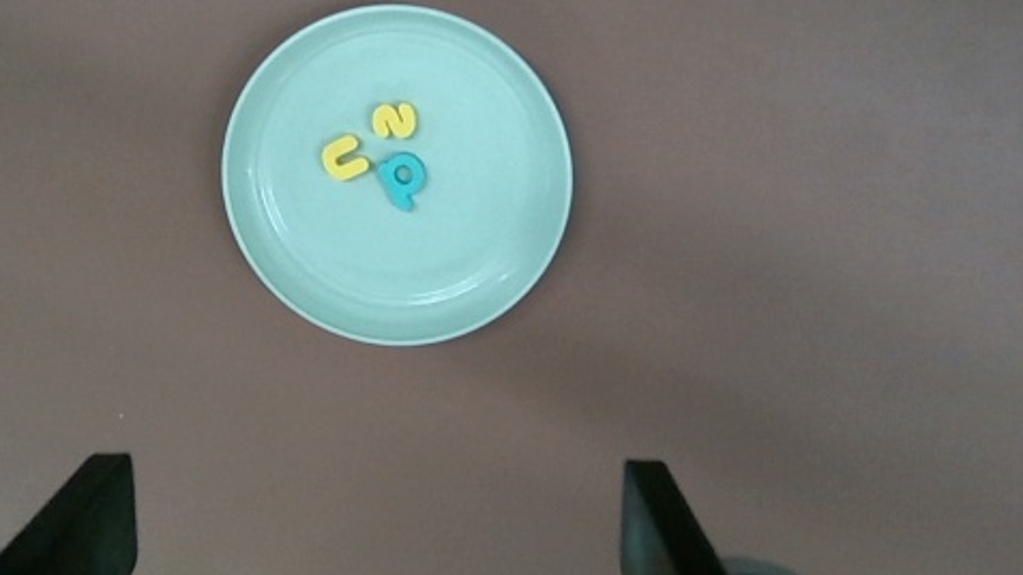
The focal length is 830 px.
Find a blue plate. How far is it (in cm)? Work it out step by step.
Position in the image: (408, 252)
Edge pixels: (224, 174), (571, 174)
Apparent size = 571 - 224 = 347 px
Real size ≈ 19.8 cm
Depth = focal length × real size / apparent size = 830 × 19.8 / 347 = 47.4 cm
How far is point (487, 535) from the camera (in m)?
0.550
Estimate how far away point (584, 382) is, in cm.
52.2
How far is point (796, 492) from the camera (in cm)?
53.3
